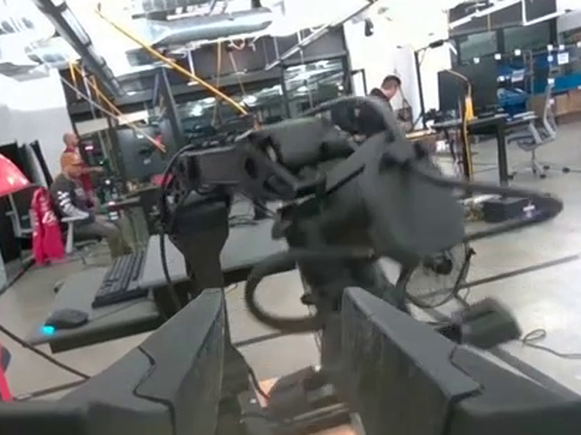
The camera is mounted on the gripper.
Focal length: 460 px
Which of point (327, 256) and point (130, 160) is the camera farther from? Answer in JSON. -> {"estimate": "point (130, 160)"}
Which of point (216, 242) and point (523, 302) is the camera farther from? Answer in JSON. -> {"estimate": "point (523, 302)"}
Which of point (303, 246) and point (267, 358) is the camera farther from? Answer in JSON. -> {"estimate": "point (267, 358)"}
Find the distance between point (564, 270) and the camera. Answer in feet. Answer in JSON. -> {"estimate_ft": 10.6}
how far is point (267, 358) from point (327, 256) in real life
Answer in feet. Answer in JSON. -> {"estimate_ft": 8.2}
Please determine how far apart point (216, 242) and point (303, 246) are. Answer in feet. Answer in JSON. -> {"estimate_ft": 0.9}
